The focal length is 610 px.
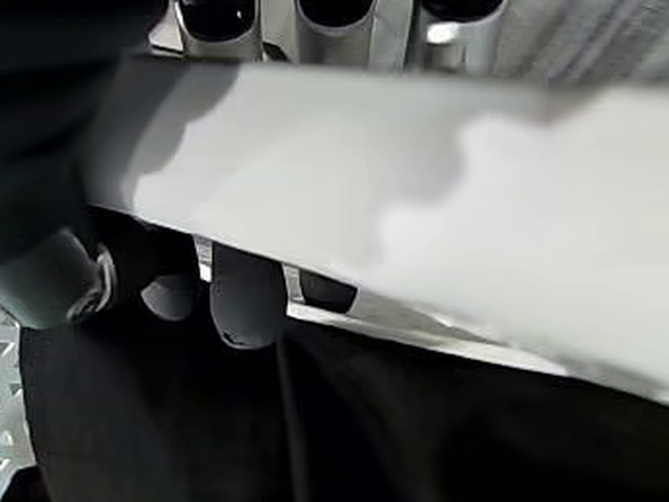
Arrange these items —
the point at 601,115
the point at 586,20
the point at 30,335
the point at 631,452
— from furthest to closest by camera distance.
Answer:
the point at 586,20, the point at 30,335, the point at 631,452, the point at 601,115

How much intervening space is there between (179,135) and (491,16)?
6.5 cm

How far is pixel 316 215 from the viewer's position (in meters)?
0.07

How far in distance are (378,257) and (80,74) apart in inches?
1.46

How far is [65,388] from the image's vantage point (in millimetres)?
137

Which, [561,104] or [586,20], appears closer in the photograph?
[561,104]

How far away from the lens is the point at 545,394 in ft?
0.36

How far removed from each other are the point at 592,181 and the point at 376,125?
0.85 inches

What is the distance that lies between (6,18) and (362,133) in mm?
35

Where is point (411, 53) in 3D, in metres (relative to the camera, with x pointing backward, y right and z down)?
(-0.122, 0.014, -0.037)

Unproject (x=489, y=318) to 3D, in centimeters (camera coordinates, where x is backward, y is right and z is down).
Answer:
(-6.9, 1.7, 0.7)

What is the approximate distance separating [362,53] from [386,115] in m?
0.06

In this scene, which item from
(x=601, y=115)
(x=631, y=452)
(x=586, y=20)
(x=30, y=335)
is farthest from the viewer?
(x=586, y=20)

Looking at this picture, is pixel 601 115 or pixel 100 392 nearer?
pixel 601 115

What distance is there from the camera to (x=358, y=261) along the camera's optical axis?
2.88 inches

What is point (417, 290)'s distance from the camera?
0.234 feet

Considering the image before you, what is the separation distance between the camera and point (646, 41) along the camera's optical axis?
71.8 cm

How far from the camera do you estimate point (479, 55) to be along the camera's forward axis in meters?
0.12

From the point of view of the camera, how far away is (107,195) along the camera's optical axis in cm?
8.6

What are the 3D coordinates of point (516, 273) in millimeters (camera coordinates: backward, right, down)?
(-65, 18, 2)

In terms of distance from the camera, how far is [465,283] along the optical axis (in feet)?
0.22

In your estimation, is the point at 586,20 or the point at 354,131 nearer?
the point at 354,131

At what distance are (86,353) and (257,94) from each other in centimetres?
8.4
